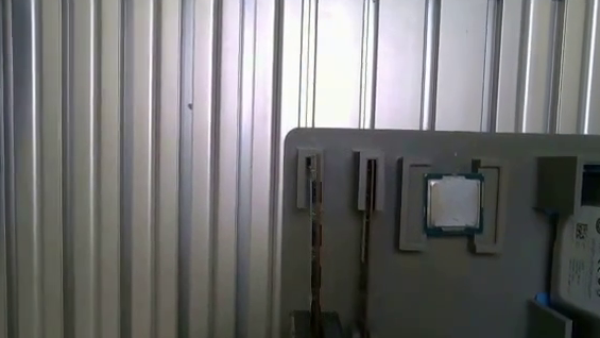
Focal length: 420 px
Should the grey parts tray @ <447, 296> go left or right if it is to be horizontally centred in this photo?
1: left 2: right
1
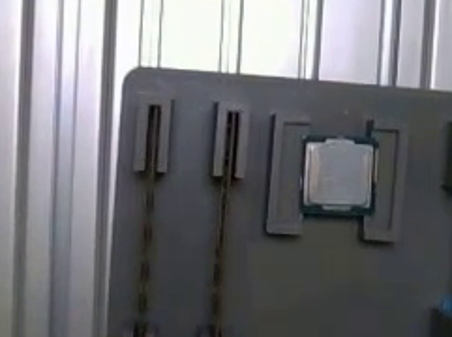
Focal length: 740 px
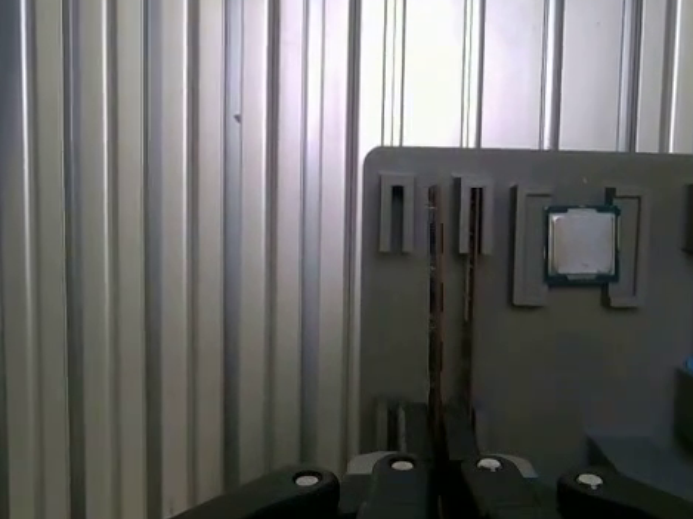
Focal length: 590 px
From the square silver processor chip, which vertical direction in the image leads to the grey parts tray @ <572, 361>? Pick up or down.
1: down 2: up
1
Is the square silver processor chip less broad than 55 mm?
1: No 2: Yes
2
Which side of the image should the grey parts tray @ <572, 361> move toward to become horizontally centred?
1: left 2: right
1
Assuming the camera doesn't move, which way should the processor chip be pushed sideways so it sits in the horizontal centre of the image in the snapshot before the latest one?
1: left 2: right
1
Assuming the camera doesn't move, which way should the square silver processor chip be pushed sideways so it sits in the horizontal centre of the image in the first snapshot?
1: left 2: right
1
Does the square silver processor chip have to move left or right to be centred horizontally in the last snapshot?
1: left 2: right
1
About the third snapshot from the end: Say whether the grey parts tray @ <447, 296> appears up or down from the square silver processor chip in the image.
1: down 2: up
1
